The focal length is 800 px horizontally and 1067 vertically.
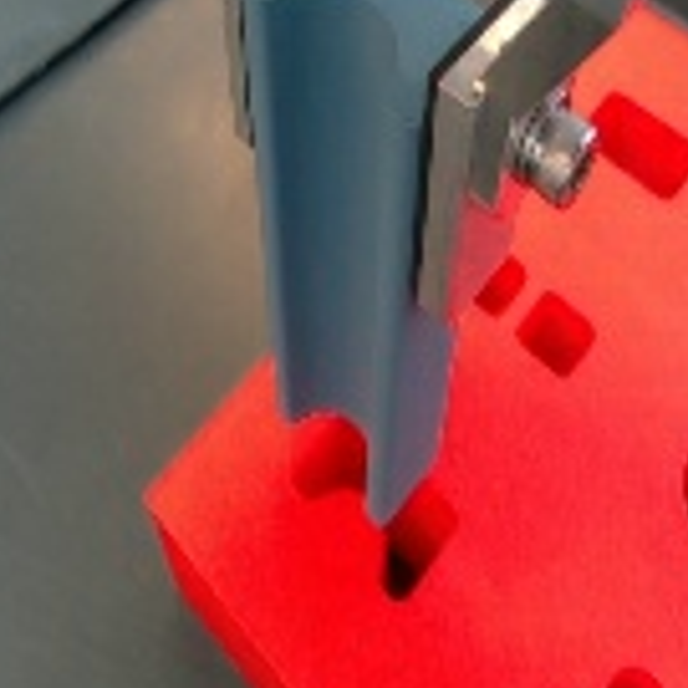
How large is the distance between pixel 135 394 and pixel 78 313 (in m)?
0.038

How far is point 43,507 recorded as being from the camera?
26.8 centimetres

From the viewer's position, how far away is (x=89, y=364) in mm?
293

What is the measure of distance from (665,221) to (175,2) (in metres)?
0.241

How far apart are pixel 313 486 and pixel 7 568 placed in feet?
0.358

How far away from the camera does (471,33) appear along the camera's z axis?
11.6 cm

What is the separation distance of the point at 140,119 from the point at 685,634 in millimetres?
263

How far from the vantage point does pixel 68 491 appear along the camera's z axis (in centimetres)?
27.0

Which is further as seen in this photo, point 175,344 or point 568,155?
point 175,344

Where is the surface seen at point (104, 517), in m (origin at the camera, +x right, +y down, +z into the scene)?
(-0.081, 0.044, 0.266)

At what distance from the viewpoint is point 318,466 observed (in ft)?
0.753

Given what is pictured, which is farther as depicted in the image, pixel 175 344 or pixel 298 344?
pixel 175 344

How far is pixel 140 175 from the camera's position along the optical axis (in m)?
0.333

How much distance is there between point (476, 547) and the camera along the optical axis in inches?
8.20

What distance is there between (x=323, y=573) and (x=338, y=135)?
0.312ft

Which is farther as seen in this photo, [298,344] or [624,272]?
[624,272]

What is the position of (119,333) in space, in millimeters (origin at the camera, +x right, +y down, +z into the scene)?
(-85, -3, 298)

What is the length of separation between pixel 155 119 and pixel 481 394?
0.190m

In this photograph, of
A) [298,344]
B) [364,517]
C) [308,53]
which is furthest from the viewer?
[364,517]

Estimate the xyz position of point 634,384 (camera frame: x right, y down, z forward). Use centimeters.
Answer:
(8.3, 0.9, 22.9)

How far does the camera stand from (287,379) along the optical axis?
0.612 ft

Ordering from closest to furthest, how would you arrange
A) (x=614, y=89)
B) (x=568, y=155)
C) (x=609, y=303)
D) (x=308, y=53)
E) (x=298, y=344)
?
(x=568, y=155) → (x=308, y=53) → (x=298, y=344) → (x=609, y=303) → (x=614, y=89)

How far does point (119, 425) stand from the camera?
0.924ft
